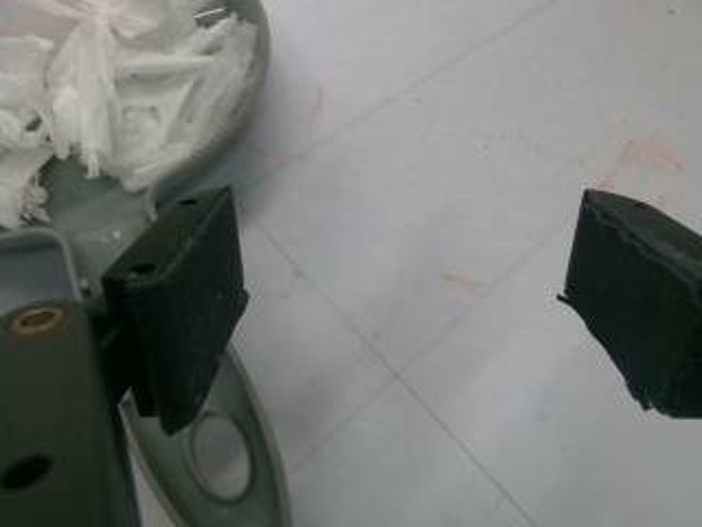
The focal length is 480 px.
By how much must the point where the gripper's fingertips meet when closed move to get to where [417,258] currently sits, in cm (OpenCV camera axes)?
(1.4, 0.3, 6.5)

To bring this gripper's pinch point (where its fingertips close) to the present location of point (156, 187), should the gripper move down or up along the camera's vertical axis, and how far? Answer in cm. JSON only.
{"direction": "up", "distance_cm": 2.3}

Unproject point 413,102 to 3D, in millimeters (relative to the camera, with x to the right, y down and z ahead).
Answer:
(28, -72, 211)

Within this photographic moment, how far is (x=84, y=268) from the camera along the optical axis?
0.165m

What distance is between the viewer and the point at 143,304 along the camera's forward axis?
0.075 meters

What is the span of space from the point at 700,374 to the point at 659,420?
91mm

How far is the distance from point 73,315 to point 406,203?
13.0 centimetres

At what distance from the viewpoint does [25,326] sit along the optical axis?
7.4cm

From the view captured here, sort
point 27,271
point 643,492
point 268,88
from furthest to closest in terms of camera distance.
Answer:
point 268,88
point 27,271
point 643,492

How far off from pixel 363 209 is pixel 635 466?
124 mm

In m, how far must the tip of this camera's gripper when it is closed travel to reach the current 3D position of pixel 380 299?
0.059

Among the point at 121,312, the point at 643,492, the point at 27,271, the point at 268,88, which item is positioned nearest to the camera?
the point at 121,312

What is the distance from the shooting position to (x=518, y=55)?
0.229 metres

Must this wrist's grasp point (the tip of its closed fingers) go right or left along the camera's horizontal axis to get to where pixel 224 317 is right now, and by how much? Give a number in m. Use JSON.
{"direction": "left", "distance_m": 0.037}

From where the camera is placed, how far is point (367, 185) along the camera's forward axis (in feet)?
0.615

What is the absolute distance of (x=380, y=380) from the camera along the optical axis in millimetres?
150

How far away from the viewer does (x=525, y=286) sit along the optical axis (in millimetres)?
168

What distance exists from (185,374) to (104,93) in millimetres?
138

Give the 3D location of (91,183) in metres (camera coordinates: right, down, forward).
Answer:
(-0.097, -0.030, 0.184)

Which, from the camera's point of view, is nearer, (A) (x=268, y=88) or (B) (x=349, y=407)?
(B) (x=349, y=407)

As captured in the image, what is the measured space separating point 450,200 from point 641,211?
0.320 feet

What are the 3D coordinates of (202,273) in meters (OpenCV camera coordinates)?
(-0.027, 0.002, 0.089)

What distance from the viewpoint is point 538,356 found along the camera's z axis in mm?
155

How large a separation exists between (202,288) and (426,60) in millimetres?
181

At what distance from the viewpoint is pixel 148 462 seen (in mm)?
125

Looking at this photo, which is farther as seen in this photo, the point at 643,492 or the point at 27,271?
the point at 27,271
